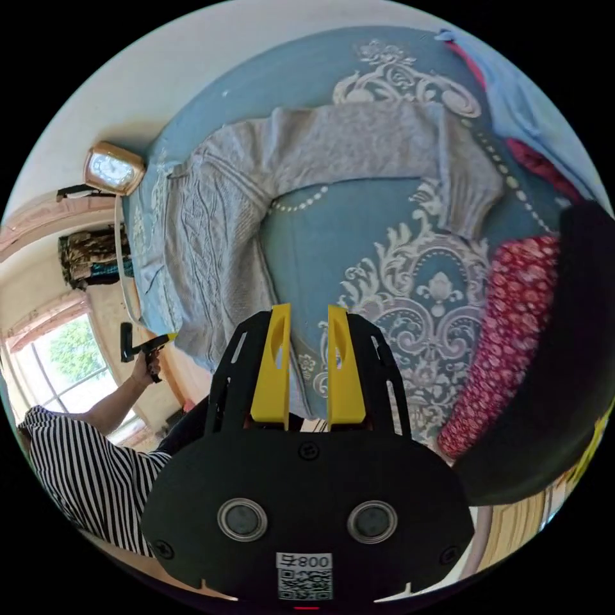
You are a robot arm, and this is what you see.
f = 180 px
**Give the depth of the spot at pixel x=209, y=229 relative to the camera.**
12.2 in

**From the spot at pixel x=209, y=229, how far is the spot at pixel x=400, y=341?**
15.3 in

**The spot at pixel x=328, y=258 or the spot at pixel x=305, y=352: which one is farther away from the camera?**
The spot at pixel x=305, y=352

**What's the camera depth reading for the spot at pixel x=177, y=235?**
14.4 in

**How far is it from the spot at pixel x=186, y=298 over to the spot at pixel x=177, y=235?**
6.6 in

